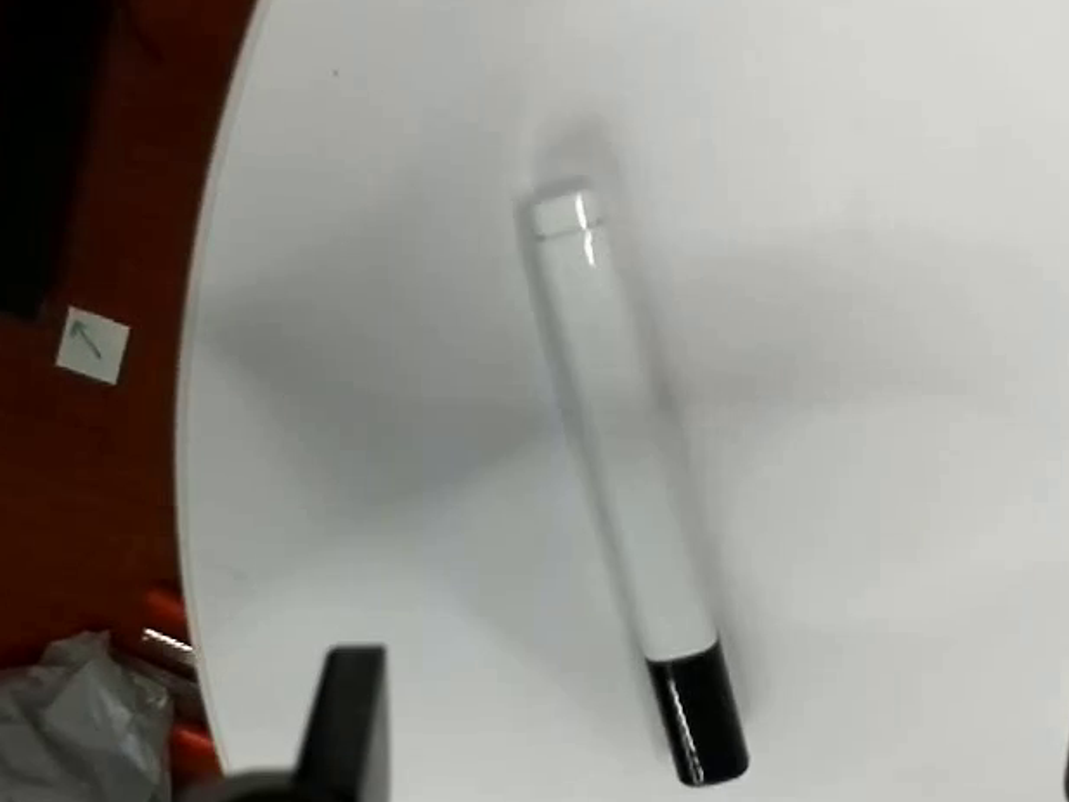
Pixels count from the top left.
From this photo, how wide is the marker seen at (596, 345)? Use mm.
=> 19 millimetres or so.
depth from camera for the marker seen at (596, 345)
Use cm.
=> I'd estimate 26.6 centimetres.
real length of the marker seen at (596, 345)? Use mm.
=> It's about 133 millimetres long.
